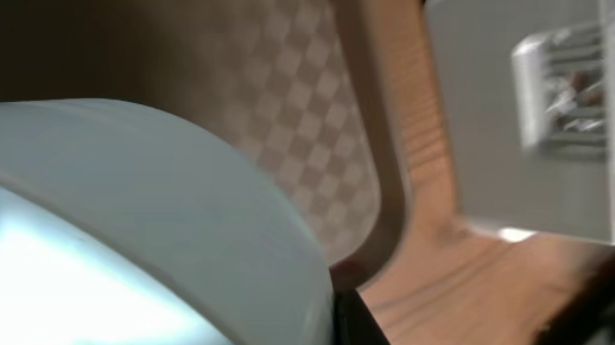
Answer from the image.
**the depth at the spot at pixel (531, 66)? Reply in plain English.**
I'd say 18.8 centimetres.

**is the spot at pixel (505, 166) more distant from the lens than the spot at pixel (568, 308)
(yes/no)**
no

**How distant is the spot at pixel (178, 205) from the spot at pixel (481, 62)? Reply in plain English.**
It's about 19.3 centimetres.

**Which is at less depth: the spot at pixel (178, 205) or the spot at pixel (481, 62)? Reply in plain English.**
The closer one is the spot at pixel (178, 205).

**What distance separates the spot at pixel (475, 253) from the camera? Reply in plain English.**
Maybe 28.3 centimetres.

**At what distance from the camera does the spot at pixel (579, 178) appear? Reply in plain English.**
Approximately 18.2 centimetres.

